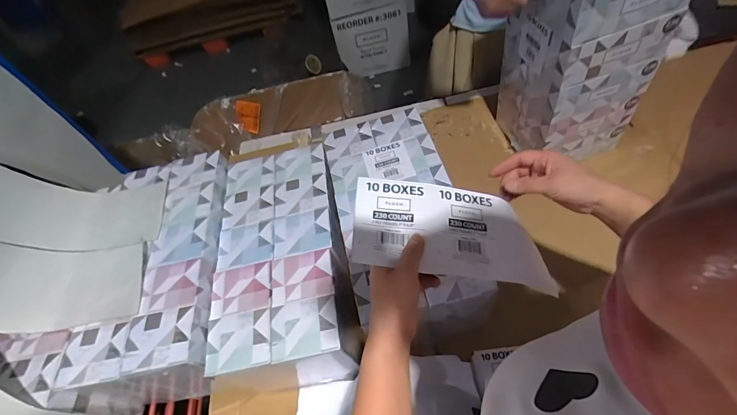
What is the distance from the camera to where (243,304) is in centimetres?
56.9

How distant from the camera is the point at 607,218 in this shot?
1.349 ft

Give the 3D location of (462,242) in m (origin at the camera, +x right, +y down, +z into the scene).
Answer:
(0.106, 0.040, 0.406)

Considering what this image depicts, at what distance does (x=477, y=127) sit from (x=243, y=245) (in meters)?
0.662

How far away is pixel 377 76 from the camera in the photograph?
7.441ft

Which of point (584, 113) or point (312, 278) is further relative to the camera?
point (584, 113)

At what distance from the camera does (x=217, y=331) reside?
554 millimetres

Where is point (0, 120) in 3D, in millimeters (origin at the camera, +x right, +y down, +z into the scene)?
(-691, -163, 677)

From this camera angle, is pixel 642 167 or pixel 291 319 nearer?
pixel 291 319

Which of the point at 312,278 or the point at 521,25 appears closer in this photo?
the point at 312,278

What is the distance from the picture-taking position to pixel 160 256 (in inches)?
24.21

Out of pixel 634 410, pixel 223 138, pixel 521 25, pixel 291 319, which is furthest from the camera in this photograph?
pixel 223 138

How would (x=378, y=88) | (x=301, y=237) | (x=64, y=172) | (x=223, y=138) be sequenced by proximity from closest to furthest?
(x=301, y=237) → (x=64, y=172) → (x=223, y=138) → (x=378, y=88)

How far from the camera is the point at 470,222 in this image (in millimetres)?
418

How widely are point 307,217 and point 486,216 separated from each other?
1.082 feet

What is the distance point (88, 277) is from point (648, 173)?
43.57 inches

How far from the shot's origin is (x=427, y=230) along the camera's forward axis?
406mm

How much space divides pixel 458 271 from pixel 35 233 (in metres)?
0.713

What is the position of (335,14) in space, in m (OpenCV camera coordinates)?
(-0.187, -1.098, 2.053)

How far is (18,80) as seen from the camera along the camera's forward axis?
0.729m

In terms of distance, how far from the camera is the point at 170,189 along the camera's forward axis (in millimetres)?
700

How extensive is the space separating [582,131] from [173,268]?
2.697 ft

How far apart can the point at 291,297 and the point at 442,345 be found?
0.286 m
